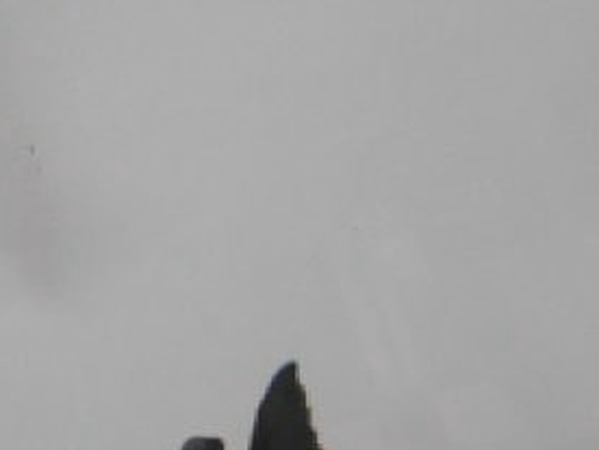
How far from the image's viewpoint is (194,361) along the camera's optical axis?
0.37m

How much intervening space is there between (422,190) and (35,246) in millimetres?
136

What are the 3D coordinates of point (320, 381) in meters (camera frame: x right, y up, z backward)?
(0.008, -0.058, -0.390)

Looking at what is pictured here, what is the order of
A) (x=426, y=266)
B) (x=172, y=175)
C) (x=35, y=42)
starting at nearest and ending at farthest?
(x=35, y=42) < (x=172, y=175) < (x=426, y=266)

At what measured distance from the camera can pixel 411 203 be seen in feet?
1.25

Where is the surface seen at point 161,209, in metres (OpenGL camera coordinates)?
(-0.046, 0.005, -0.355)

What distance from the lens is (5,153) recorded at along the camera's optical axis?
1.098 feet

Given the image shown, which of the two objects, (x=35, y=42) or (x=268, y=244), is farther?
(x=268, y=244)

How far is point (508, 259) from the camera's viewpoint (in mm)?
400

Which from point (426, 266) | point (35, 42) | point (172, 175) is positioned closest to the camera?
point (35, 42)

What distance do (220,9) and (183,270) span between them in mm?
88

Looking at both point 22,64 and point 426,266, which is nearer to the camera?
point 22,64

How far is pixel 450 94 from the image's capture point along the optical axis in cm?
37.5

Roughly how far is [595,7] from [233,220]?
14.8cm

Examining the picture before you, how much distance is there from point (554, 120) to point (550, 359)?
0.309ft

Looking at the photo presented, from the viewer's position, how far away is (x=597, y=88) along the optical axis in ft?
1.29

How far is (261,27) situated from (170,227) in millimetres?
72

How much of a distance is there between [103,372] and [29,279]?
43 mm

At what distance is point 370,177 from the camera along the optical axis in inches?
14.73

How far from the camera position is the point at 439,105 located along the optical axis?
0.38 metres

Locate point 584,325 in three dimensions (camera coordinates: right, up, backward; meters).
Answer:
(0.111, -0.039, -0.418)

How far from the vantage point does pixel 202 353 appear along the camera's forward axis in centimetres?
37.4

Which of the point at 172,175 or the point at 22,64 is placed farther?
the point at 172,175
